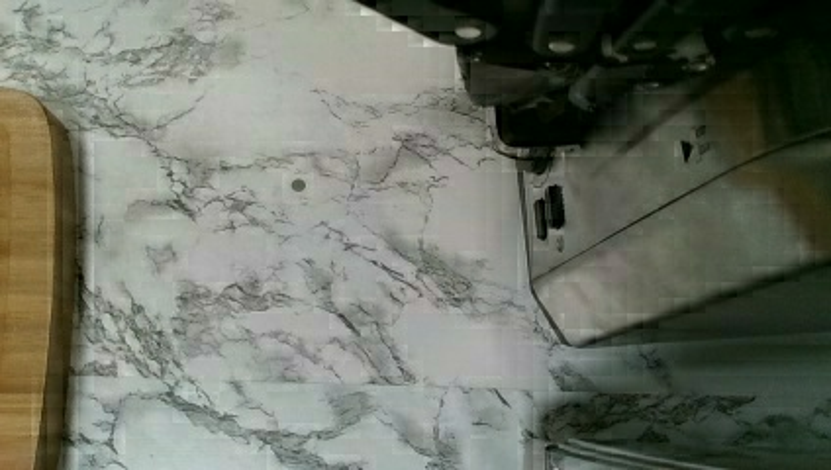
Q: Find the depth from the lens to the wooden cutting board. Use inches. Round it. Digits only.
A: 9
